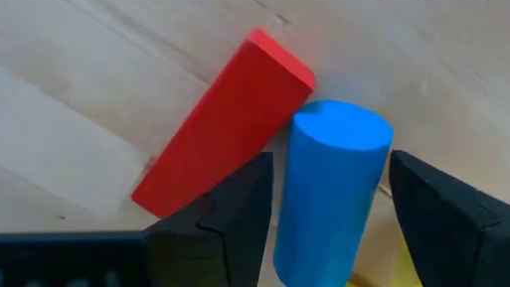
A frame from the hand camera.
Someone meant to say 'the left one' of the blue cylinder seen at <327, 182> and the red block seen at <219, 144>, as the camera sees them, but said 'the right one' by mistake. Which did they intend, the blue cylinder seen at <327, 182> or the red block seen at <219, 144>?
the red block

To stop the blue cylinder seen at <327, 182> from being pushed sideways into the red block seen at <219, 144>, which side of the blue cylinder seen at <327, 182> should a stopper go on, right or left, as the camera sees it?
left

